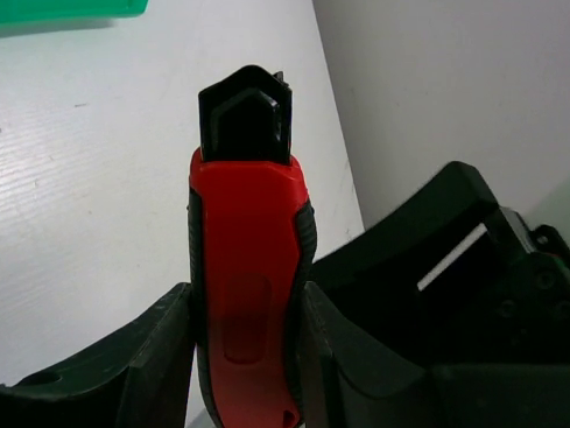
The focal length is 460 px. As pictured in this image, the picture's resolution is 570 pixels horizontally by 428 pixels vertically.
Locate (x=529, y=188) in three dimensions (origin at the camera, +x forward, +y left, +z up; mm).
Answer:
(622, -326, 33)

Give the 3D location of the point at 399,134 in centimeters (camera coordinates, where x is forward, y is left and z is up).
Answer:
(68.8, -16.8, 11.6)

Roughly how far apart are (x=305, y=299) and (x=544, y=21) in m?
0.581

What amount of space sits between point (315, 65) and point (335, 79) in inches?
3.95

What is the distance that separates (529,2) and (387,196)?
0.305 metres

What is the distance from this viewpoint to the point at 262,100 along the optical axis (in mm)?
102

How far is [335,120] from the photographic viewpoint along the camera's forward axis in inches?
25.49

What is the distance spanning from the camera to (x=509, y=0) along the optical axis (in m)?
0.567

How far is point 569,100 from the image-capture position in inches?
22.41

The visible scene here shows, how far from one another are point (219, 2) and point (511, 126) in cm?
40.0

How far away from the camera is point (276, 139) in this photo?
105mm

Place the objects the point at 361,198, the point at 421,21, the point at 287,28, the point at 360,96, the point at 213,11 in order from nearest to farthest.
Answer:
the point at 213,11, the point at 287,28, the point at 421,21, the point at 360,96, the point at 361,198

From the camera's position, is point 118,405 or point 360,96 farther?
point 360,96

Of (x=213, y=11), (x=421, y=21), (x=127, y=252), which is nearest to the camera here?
(x=127, y=252)

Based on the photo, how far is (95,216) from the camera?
32.1 centimetres

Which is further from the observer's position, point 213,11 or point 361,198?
point 361,198

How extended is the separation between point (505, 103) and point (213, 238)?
0.597 m

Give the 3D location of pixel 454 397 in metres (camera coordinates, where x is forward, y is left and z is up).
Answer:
(0.035, -0.013, -0.014)

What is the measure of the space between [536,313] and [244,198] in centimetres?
9.3

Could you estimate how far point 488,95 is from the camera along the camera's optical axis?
2.008 feet

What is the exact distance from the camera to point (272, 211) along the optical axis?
0.109 meters

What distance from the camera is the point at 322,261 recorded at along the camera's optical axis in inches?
6.83

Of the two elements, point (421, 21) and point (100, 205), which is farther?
point (421, 21)
